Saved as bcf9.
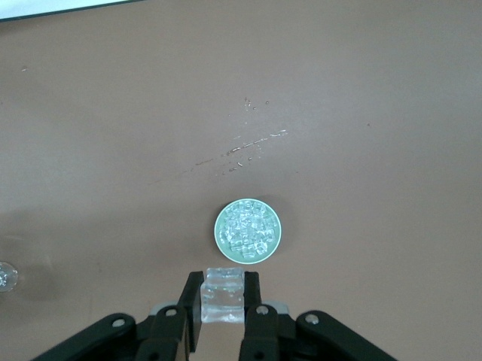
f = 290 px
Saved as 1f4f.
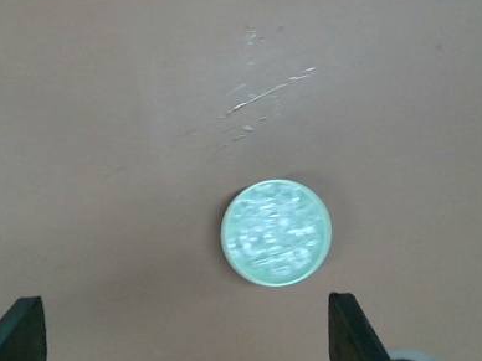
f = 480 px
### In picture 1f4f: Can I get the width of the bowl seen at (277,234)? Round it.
0.14 meters.

